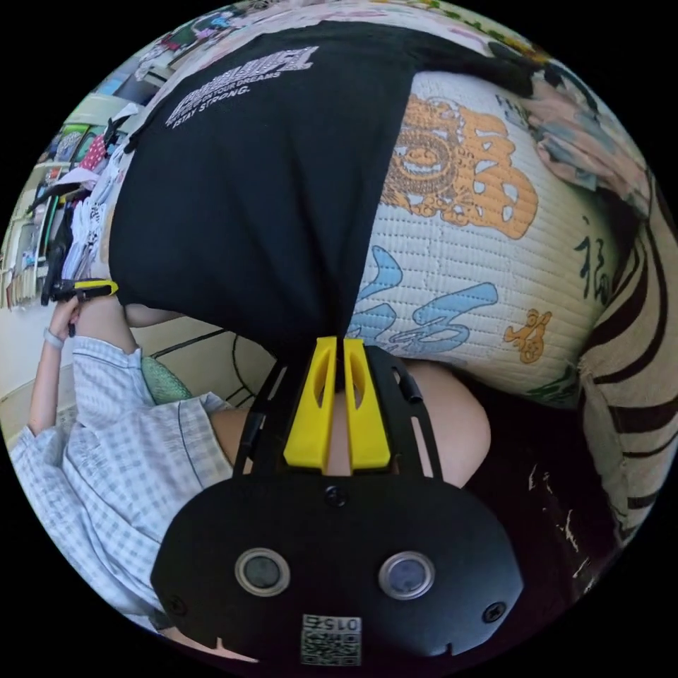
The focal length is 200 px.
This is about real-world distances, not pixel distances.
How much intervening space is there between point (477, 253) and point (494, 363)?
9.7 cm

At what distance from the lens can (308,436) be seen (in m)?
0.066

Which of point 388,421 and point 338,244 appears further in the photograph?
point 338,244

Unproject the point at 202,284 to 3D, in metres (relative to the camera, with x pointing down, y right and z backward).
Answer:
(-0.066, -0.148, -0.177)

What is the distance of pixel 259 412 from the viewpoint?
7.5 cm

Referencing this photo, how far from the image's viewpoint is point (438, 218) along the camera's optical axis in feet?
0.389

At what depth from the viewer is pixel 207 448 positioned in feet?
0.468

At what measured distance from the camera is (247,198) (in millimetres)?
133

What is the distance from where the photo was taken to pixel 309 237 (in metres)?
0.140

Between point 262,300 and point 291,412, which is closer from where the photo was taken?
point 291,412

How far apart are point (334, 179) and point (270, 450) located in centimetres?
17.2

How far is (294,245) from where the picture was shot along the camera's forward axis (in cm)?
14.4

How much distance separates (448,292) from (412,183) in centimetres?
8.9

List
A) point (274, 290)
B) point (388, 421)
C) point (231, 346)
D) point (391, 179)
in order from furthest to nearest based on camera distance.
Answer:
point (231, 346)
point (274, 290)
point (391, 179)
point (388, 421)

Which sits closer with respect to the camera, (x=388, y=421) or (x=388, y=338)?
(x=388, y=421)

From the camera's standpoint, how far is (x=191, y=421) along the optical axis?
17.1 cm

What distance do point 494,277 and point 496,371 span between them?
9.1 centimetres

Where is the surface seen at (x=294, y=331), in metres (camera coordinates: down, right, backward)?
(-0.013, -0.043, -0.182)

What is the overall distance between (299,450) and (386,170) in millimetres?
183

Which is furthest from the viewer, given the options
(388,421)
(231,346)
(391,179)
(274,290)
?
(231,346)

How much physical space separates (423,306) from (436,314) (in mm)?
12

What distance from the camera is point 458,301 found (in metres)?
0.131

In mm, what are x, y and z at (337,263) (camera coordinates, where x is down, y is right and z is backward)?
(-60, -2, -139)
